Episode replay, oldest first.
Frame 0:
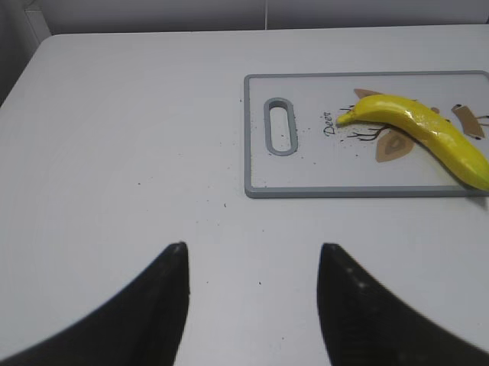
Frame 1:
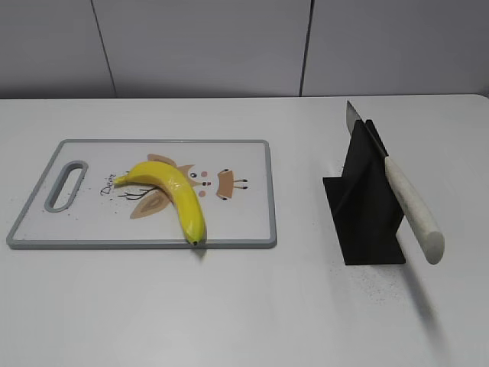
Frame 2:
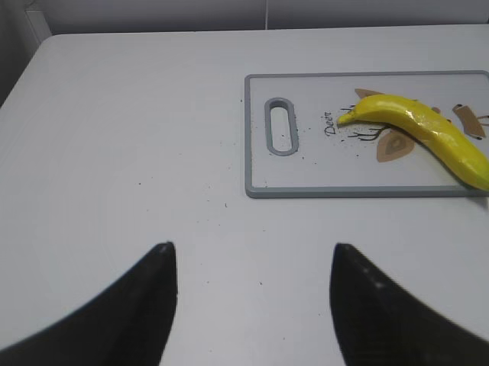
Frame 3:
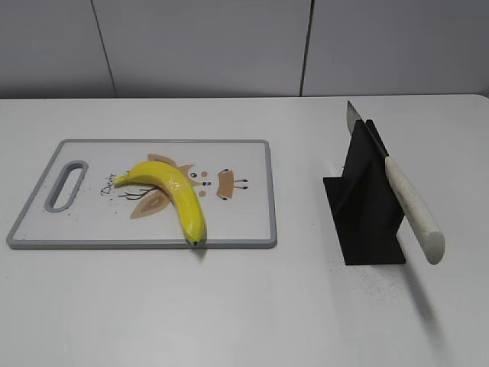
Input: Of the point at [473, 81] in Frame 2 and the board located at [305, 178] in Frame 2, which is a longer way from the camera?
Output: Depth comparison of the point at [473, 81] in Frame 2 and the board located at [305, 178] in Frame 2: the farther is the point at [473, 81] in Frame 2.
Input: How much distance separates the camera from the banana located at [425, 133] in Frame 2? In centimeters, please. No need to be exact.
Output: The camera sees the banana located at [425, 133] in Frame 2 at a depth of 45 cm.
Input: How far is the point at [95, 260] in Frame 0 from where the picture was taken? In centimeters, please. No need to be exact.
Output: The depth of the point at [95, 260] in Frame 0 is 37 cm.
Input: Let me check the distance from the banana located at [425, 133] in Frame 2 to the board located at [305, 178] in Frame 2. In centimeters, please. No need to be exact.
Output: The real-world distance between the banana located at [425, 133] in Frame 2 and the board located at [305, 178] in Frame 2 is approximately 15 cm.
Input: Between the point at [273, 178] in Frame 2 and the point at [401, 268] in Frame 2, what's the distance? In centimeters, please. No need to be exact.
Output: The straight-line distance between the point at [273, 178] in Frame 2 and the point at [401, 268] in Frame 2 is 16 cm.
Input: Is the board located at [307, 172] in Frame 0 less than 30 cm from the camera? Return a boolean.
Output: false
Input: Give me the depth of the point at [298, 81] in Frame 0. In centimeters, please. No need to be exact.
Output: The range from the camera to the point at [298, 81] in Frame 0 is 56 cm.
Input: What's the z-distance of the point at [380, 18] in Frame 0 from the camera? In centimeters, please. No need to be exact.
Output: The image puts the point at [380, 18] in Frame 0 at a depth of 69 cm.
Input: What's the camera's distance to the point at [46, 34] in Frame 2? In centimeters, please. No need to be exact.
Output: The distance between the lens and the point at [46, 34] in Frame 2 is 68 cm.
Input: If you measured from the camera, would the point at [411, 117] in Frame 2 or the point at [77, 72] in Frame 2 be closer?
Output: Of the two, the point at [411, 117] in Frame 2 and the point at [77, 72] in Frame 2, the one nearest the camera is the point at [411, 117] in Frame 2.
